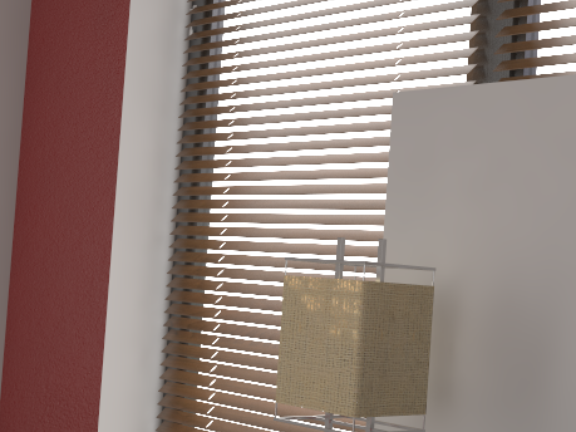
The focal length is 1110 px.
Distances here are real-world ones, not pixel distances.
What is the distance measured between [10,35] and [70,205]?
0.58 m

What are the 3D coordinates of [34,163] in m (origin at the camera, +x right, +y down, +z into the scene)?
(-0.73, -0.15, 3.18)

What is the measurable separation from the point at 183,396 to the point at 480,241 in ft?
3.88

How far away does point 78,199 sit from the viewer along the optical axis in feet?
9.85

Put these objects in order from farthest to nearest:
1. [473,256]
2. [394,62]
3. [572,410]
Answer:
[394,62], [473,256], [572,410]

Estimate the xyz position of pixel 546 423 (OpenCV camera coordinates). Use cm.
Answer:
(41, 33, 182)

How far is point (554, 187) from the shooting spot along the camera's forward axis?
185 cm

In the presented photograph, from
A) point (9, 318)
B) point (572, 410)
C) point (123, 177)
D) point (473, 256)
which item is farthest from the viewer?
point (9, 318)

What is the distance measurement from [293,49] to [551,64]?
2.36 feet

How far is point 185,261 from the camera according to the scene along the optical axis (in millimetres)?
2917

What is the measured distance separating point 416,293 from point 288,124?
1.06 m

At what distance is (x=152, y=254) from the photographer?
2968mm

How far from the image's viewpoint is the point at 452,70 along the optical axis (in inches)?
93.3

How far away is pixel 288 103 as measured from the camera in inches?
107

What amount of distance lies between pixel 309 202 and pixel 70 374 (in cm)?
84

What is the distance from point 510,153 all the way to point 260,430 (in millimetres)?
1095

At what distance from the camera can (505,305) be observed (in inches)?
74.6

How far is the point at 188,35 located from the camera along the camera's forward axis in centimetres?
305

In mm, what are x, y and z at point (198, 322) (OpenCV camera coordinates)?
(-233, 276, 2887)

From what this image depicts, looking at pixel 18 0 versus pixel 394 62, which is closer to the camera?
pixel 394 62

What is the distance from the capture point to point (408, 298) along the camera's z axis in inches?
70.7

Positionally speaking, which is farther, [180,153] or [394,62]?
[180,153]

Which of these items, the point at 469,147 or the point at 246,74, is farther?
the point at 246,74
